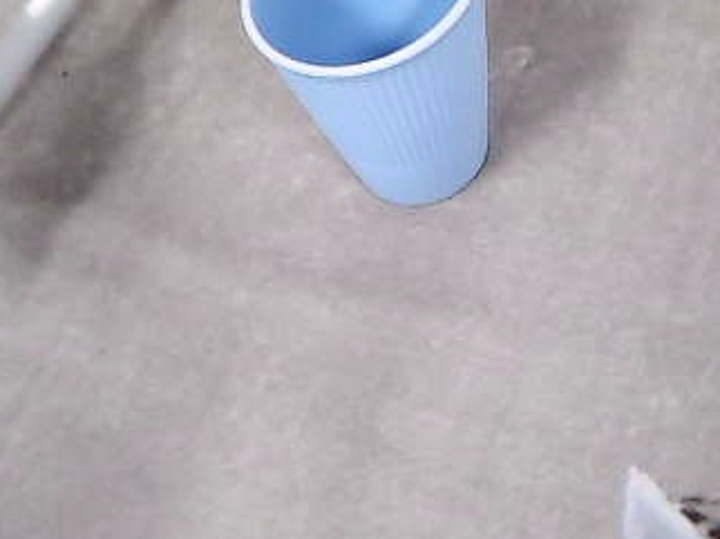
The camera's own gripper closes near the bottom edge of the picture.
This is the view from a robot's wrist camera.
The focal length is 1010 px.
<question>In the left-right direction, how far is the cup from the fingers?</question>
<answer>Right by 3.5 cm.</answer>
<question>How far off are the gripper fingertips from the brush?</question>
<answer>44.2 cm.</answer>
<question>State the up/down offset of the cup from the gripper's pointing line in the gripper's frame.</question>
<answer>Up by 3.1 cm.</answer>
